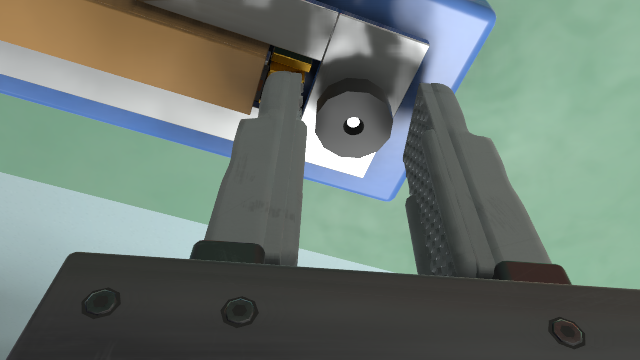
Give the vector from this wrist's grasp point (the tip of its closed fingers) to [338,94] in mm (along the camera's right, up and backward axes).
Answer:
(-6, 6, 8)

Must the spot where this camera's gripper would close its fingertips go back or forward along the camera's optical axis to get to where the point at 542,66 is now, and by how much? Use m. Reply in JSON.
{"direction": "forward", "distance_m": 0.068}

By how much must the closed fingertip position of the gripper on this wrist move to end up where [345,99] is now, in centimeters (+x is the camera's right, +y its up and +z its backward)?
(-0.4, 0.4, 0.7)

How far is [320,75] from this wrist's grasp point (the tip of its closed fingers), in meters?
0.02

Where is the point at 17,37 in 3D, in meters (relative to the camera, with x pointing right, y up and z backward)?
(-0.090, 0.042, -0.141)

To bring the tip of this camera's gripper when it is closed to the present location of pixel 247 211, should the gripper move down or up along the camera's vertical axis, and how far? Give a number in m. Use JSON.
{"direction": "down", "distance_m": 0.026}

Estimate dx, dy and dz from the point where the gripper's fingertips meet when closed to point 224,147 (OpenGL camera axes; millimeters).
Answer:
(-47, -8, -28)

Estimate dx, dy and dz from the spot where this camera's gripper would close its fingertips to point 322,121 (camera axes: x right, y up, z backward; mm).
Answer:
(-10, -2, 2)

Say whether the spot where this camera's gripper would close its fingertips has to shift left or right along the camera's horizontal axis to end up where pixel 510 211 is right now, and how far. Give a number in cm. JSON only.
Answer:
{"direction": "right", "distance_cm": 2.8}

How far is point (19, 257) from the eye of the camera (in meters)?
1.54

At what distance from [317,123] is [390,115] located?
0.90 inches

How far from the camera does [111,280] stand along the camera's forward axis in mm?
64

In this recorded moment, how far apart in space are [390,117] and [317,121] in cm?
2.3

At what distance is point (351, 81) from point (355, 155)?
0.02 metres

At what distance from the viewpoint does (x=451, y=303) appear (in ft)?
0.21

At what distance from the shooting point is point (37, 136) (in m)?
0.25

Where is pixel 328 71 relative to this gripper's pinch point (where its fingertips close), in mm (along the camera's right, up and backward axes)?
(-9, 15, -1)

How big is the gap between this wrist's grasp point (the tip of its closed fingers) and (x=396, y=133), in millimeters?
28

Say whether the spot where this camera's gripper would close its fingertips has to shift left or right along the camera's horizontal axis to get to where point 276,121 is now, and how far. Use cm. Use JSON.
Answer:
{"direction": "left", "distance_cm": 2.2}

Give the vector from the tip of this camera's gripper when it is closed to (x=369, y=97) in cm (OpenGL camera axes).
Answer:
(0.4, 0.5, 0.8)
